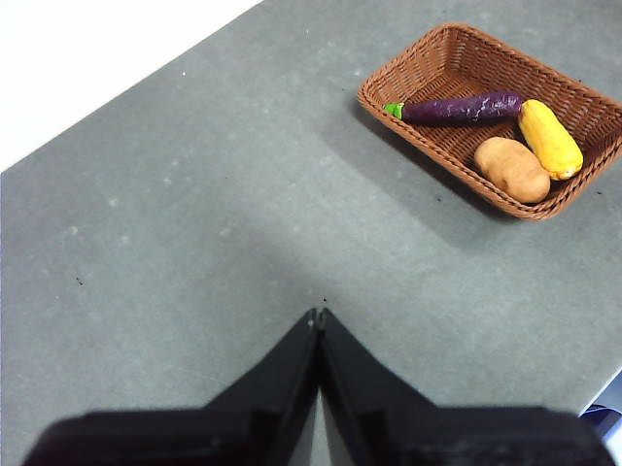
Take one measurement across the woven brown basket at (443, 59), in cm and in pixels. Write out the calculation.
Physical size ≈ 28.9 cm
Edges: (384, 65), (597, 175)
Apparent size = √((597 − 384)² + (175 − 65)²) = 240 px
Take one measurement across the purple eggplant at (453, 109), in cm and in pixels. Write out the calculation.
Physical size ≈ 3.2 cm
Edges: (452, 98), (455, 124)
Apparent size = √((455 − 452)² + (124 − 98)²) = 26 px
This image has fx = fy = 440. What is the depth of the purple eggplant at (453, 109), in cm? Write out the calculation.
Depth = focal length × physical size ÷ apparent size = 440 × 3.2 ÷ 26 = 54.2 cm
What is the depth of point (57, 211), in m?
0.646
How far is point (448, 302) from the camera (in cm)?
48.5
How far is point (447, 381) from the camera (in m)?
0.446
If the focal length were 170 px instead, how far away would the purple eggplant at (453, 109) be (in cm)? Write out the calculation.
Depth = focal length × physical size ÷ apparent size = 170 × 3.2 ÷ 26 = 20.9 cm
